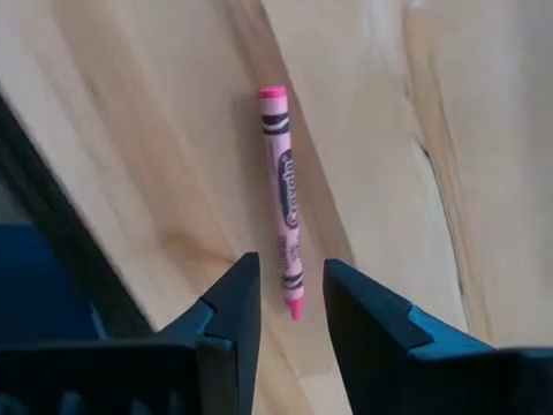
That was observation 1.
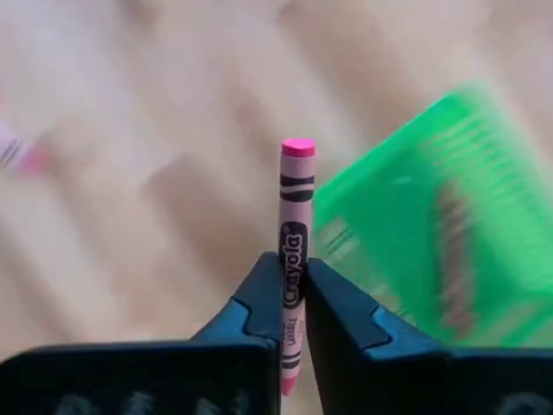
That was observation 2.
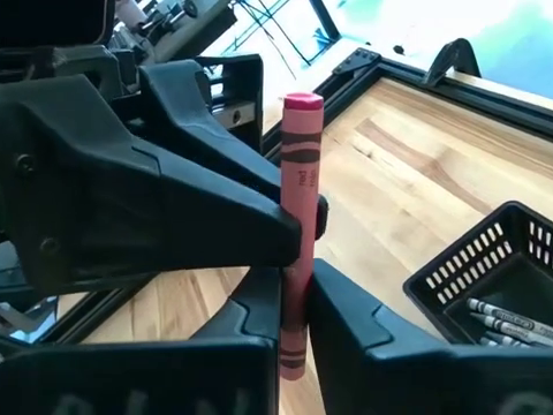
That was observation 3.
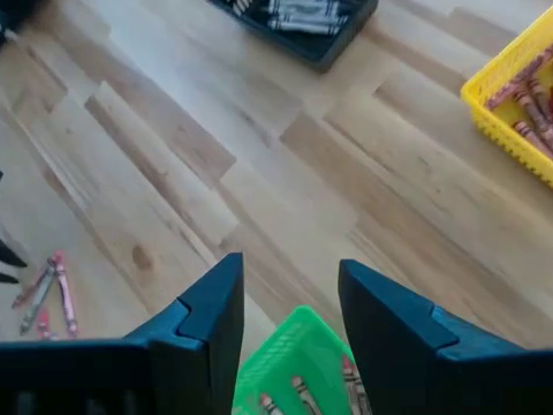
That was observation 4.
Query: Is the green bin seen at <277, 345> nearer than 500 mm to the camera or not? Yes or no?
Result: Yes
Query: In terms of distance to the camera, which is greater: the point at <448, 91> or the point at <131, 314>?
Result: Looks like the point at <131, 314>.
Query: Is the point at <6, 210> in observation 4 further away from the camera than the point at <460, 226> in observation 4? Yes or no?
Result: Yes
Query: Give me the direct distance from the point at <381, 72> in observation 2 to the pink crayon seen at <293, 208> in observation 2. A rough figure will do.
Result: The distance is about 198 mm.
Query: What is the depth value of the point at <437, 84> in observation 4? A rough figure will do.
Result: 348 mm, roughly.
